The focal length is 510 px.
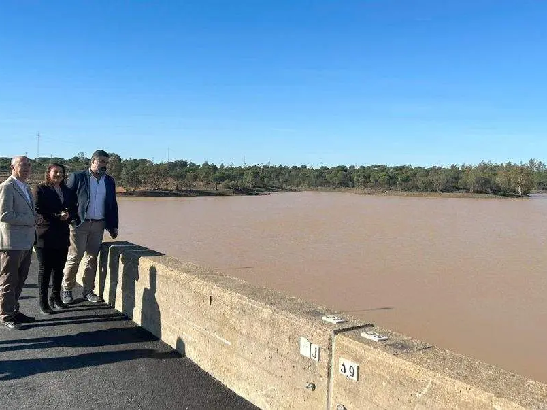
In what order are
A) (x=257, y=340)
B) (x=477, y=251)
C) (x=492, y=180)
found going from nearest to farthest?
(x=257, y=340), (x=477, y=251), (x=492, y=180)

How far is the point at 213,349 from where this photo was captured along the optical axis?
12.6 feet

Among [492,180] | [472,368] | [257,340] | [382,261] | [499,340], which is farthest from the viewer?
[492,180]

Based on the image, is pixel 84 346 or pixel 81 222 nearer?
pixel 84 346

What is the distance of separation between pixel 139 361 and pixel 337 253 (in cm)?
1424

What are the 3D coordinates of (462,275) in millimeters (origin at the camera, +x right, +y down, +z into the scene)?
(5356, 2002, 14536)

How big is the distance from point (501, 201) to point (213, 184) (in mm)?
36323

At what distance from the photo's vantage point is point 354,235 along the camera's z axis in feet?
77.4

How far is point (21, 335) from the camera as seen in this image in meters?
4.55

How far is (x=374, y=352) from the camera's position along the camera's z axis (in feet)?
8.45

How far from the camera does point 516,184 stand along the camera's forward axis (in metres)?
77.7

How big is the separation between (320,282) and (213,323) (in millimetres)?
9328

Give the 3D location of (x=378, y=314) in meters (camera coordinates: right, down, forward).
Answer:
(2.04, 2.13, 9.98)

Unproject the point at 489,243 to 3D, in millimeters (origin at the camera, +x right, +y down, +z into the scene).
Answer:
(9263, 1665, 22060)

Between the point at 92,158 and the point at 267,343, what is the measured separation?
3.10 meters

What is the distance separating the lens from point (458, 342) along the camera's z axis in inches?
330

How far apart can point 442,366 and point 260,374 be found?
136cm

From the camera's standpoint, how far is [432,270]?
15022 millimetres

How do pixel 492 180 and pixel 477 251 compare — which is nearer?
pixel 477 251

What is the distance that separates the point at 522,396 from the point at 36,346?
3.75 meters

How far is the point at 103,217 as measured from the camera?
5454 millimetres

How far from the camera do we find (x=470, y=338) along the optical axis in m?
8.62

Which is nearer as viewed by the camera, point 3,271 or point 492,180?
point 3,271
